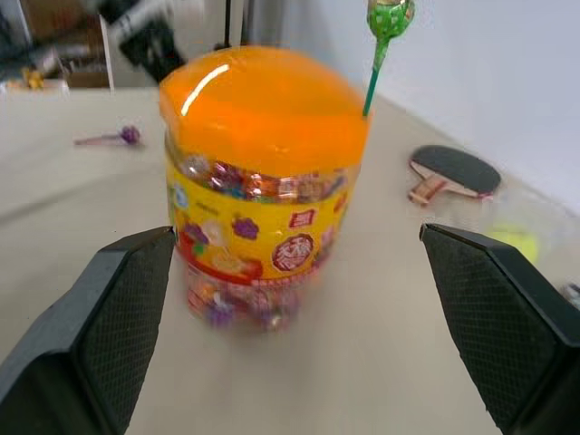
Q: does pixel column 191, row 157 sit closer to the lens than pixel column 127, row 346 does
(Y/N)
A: N
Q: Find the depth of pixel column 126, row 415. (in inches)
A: 2.7 inches
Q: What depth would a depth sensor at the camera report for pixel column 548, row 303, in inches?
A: 2.4 inches
